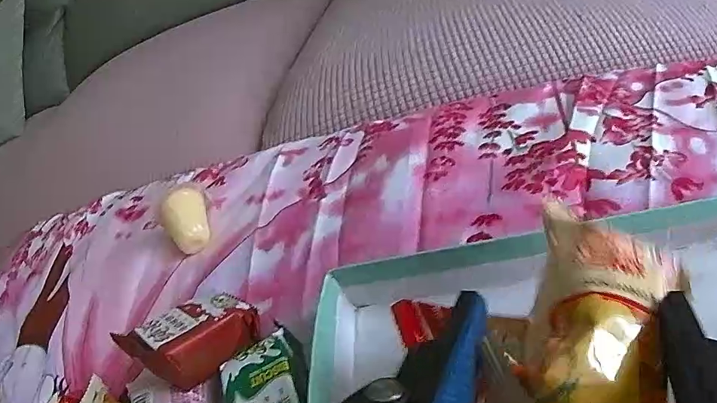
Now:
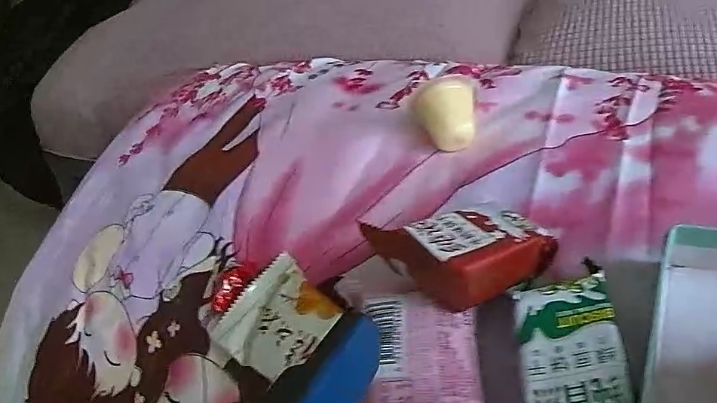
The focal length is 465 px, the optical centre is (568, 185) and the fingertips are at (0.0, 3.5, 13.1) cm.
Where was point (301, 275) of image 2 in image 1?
[105, 390]
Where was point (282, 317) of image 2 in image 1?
out of view
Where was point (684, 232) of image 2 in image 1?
[342, 275]
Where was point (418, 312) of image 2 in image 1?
[160, 397]
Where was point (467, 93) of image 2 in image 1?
[195, 196]
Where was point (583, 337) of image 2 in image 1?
[269, 391]
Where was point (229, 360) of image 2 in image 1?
out of view
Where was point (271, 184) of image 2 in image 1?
[81, 320]
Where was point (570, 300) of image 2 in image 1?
[256, 361]
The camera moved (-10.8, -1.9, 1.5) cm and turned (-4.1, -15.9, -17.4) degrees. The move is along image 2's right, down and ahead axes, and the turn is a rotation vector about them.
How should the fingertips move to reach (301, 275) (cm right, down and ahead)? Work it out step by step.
Match in image 1: (105, 390)
Lens distortion: too large to triangulate
Estimated depth ≈ 21.0 cm
Right of the camera ≈ -13.9 cm
Down from the camera ≈ 4.7 cm
From the fingertips = (right, down, depth) − fingertips = (-13.9, 4.7, 21.0) − (0.0, 3.5, 13.1) = (-13.9, 1.2, 7.9) cm
Between the fingers? no
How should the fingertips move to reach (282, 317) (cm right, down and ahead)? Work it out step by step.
Match in image 1: out of view, so can't triangulate
Estimated depth ≈ 19.0 cm
Right of the camera ≈ -14.1 cm
Down from the camera ≈ 6.5 cm
From the fingertips = (right, down, depth) − fingertips = (-14.1, 6.5, 19.0) − (0.0, 3.5, 13.1) = (-14.1, 3.0, 5.9) cm
Between the fingers? no
